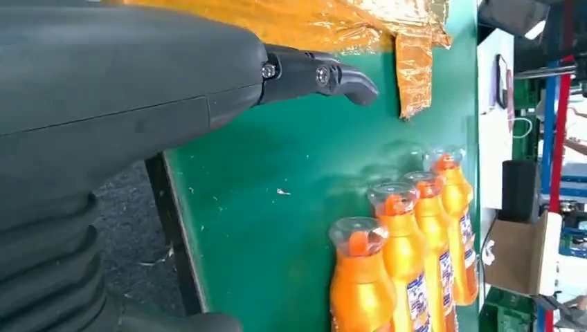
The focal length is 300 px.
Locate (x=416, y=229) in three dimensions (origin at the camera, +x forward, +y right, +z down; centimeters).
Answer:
(38.3, 15.2, 8.0)

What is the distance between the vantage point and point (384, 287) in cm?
32.1

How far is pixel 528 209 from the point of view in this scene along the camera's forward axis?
99.7 cm

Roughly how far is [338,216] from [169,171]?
212 mm

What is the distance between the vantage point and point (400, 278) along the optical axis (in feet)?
1.226

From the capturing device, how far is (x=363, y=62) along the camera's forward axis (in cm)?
38.1

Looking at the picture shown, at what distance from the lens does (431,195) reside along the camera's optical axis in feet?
1.441

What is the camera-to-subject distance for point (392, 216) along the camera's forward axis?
369 mm

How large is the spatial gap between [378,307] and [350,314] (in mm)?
30

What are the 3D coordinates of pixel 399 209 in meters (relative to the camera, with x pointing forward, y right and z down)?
(0.365, 0.124, 0.051)

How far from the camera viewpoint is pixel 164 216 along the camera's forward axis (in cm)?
22.4

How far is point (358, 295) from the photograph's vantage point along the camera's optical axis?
0.312 m

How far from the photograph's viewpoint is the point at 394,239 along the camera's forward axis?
1.222 feet

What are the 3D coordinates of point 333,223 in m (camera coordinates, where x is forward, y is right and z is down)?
(0.353, 0.041, 0.066)

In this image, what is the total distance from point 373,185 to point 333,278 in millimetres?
145
